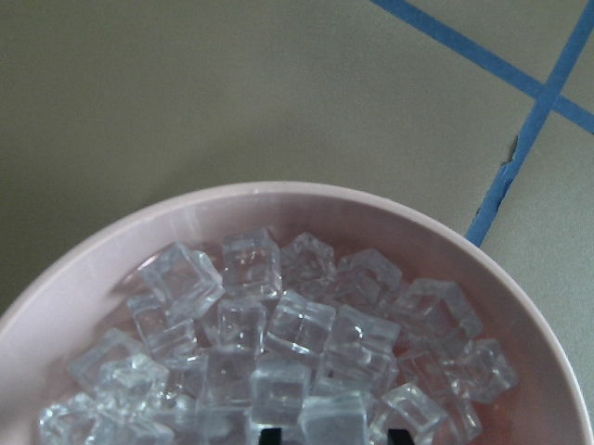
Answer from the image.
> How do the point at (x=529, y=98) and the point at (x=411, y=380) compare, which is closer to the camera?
the point at (x=411, y=380)
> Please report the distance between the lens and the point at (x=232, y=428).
16.5 centimeters
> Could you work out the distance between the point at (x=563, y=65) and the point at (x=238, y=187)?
22.0 centimeters
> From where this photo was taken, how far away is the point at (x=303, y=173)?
23.1 centimeters
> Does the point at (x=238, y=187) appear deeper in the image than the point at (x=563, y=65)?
no
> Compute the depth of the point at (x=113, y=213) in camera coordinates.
22.2 centimeters
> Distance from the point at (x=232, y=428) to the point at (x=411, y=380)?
7.5 centimeters
